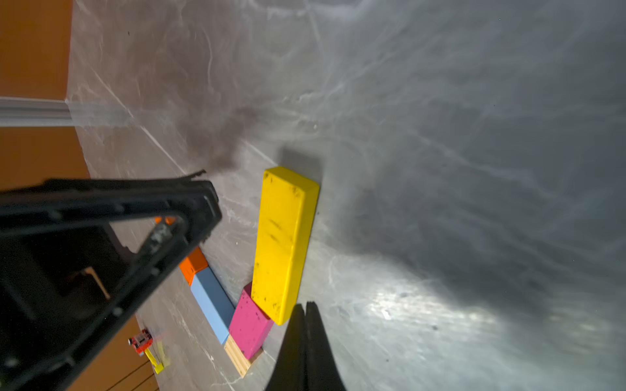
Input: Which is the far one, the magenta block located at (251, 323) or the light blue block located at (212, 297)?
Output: The light blue block
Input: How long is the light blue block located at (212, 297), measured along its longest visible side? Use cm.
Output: 5.5 cm
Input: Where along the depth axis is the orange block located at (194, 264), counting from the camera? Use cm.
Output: 21.2 cm
